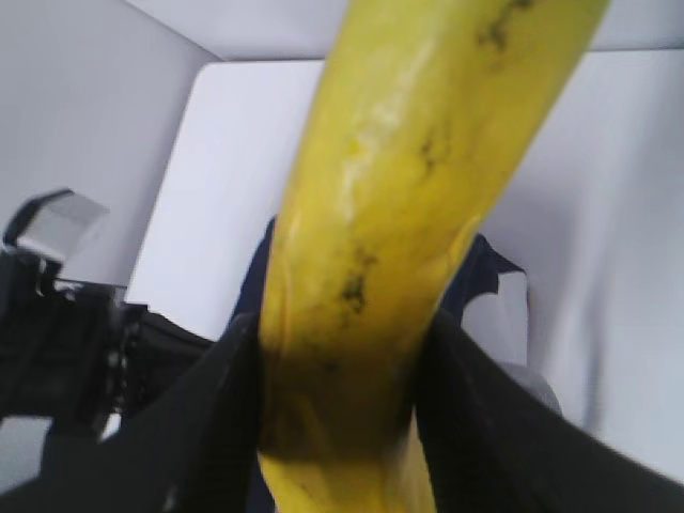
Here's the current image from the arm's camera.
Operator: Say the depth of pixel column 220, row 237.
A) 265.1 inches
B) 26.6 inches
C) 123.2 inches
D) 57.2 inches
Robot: B)
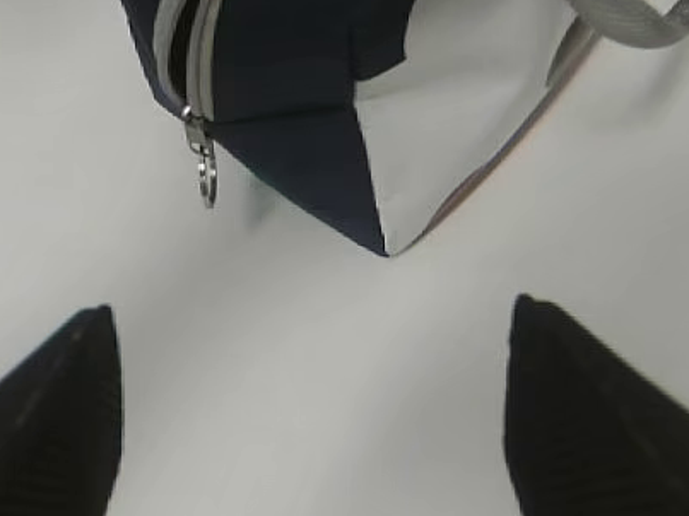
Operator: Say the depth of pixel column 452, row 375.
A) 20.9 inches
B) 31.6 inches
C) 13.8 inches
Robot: C)
